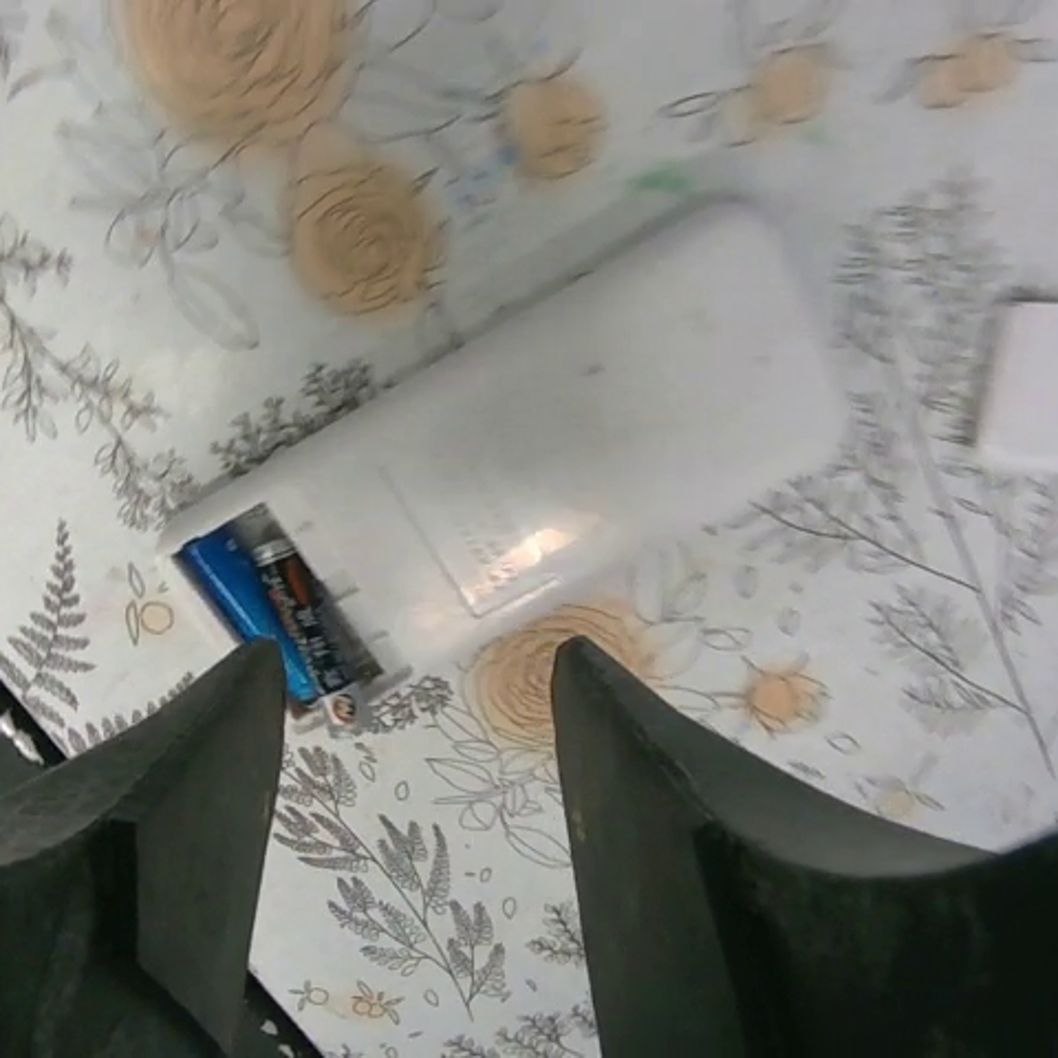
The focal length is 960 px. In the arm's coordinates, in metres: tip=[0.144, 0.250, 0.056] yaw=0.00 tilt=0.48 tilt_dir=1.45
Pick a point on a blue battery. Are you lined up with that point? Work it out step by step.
Blue battery: pixel (221, 567)
Where the gripper would land: (406, 556)
Offset right in the picture ≈ -0.036 m
Offset up in the picture ≈ -0.002 m
Picture right, in the arm's axes = (cos(yaw), sin(yaw)) = (cos(0.00), sin(0.00)) = (1.000, 0.000)
Picture up, in the arm's axes = (-sin(yaw), cos(yaw)) = (0.000, 1.000)
Move = offset right × picture right + offset up × picture up = -0.036 × (1.000, 0.000) + (-0.002) × (0.000, 1.000) = (-0.036, -0.002) m
New position = tip + move = (0.144, 0.250) + (-0.036, -0.002) = (0.108, 0.248) m
Distance to move = √((-0.036)² + (-0.002)²) = 0.036 m
Lined up (within 0.02 m)? 0.036 ≥ 0.02, so no
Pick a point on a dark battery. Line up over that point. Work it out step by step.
Dark battery: pixel (292, 585)
Where the gripper would land: (406, 556)
Offset right in the picture ≈ -0.023 m
Offset up in the picture ≈ -0.006 m
Picture right, in the arm's axes = (cos(yaw), sin(yaw)) = (cos(0.00), sin(0.00)) = (1.000, 0.000)
Picture up, in the arm's axes = (-sin(yaw), cos(yaw)) = (0.000, 1.000)
Move = offset right × picture right + offset up × picture up = -0.023 × (1.000, 0.000) + (-0.006) × (0.000, 1.000) = (-0.023, -0.006) m
New position = tip + move = (0.144, 0.250) + (-0.023, -0.006) = (0.121, 0.244) m
Distance to move = √((-0.023)² + (-0.006)²) = 0.024 m
Lined up to begin with (within 0.02 m)? 0.024 ≥ 0.02, so no
